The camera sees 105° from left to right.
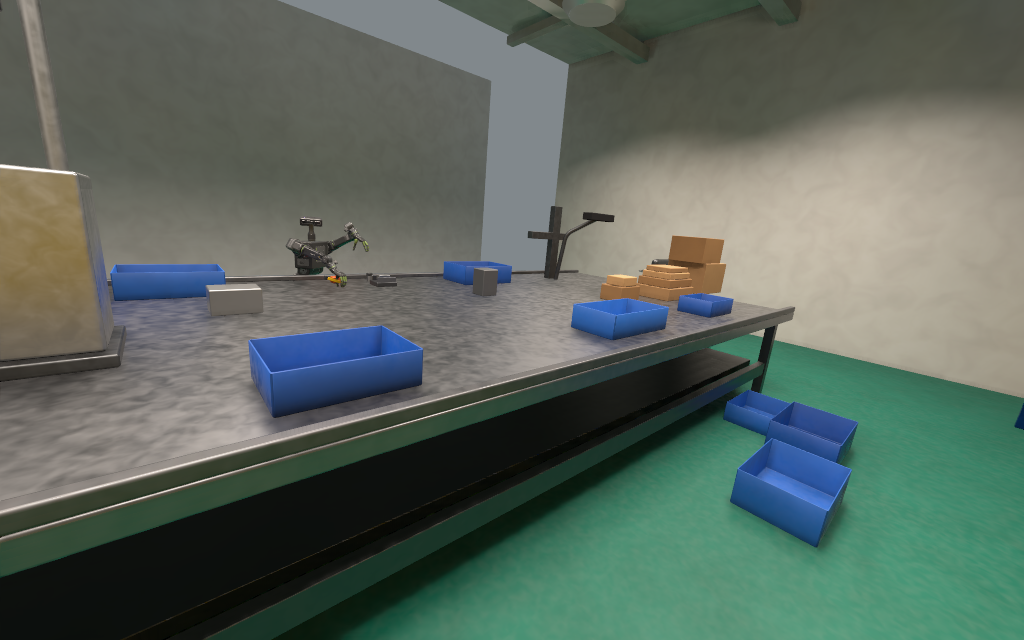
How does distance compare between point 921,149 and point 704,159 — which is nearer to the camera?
point 921,149

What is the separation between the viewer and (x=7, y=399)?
1.13m

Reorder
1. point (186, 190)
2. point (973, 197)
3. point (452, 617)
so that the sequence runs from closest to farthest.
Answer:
point (452, 617), point (973, 197), point (186, 190)

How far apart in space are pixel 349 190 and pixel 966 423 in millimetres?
10365

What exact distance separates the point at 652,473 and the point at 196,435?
2.36 m

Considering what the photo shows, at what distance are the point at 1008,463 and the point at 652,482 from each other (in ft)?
9.71

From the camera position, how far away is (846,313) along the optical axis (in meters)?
5.62

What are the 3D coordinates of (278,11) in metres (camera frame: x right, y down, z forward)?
(-4.429, -5.851, 7.520)

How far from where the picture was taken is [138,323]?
188.5cm

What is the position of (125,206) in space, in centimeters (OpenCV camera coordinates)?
(-661.0, -194.1, 678.1)

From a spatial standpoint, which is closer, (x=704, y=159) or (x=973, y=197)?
(x=973, y=197)

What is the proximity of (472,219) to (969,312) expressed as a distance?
32.194ft

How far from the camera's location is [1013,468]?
2932 mm

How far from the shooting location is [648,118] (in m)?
7.55

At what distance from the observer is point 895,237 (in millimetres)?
5172

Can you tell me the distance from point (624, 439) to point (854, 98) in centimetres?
619.2

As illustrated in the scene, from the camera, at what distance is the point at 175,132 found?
22.887 ft

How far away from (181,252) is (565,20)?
789.1 centimetres

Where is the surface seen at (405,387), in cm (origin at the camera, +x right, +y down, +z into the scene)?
(-37.7, 23.9, 140.4)

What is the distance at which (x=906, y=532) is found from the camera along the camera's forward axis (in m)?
2.16

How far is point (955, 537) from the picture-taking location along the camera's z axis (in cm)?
215.2

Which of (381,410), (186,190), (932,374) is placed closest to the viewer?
(381,410)

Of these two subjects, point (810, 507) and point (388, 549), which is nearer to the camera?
point (388, 549)
